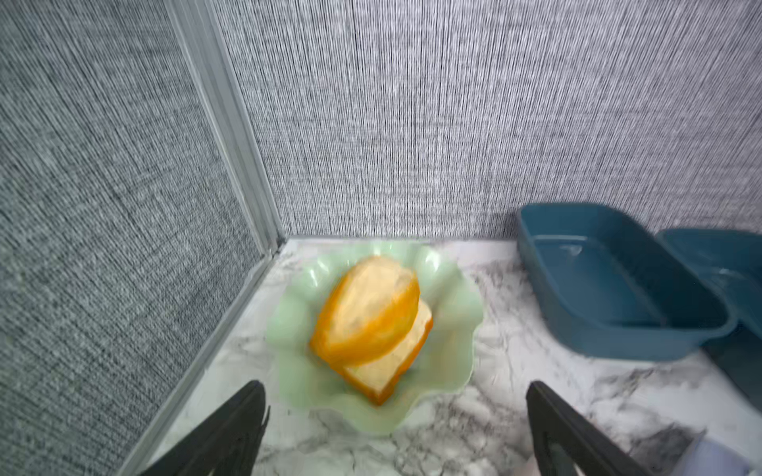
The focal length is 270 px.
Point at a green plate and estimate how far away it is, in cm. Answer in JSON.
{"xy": [313, 387], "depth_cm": 22.9}
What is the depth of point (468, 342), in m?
0.24
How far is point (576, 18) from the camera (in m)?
0.34
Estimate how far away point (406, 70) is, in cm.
38.7
